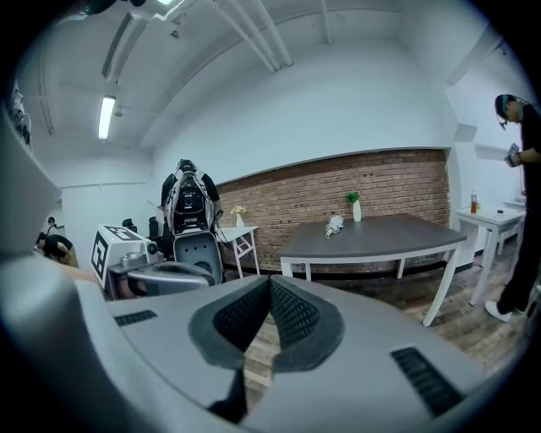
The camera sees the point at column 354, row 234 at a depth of 81.4 cm.
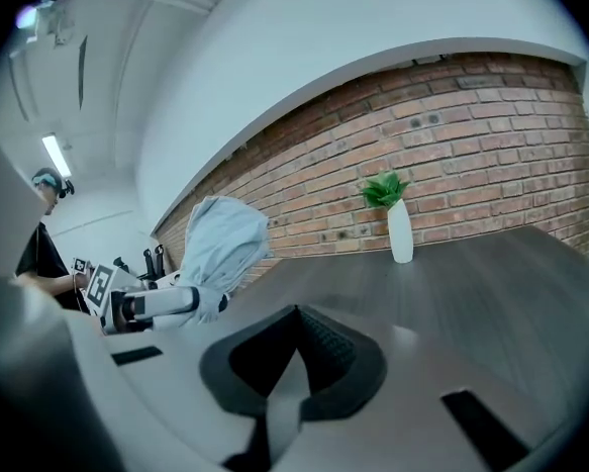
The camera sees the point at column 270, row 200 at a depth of 80.8 cm.
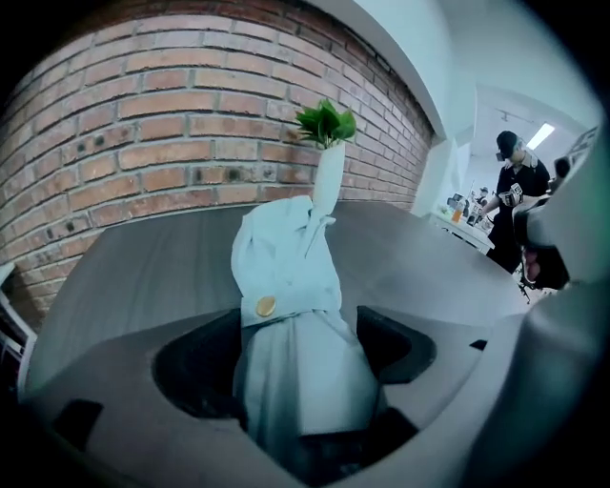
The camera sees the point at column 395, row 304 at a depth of 16.8 cm.
